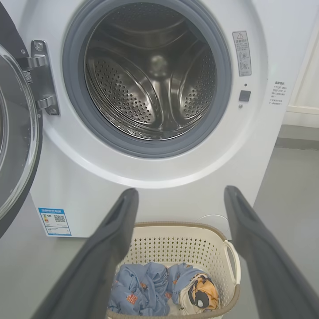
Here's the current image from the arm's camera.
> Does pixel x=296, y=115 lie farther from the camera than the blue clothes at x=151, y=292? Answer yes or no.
yes
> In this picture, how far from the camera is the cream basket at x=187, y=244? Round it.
0.58 metres
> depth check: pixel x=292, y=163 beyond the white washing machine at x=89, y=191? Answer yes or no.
yes
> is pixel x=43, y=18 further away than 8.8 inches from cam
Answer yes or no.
yes
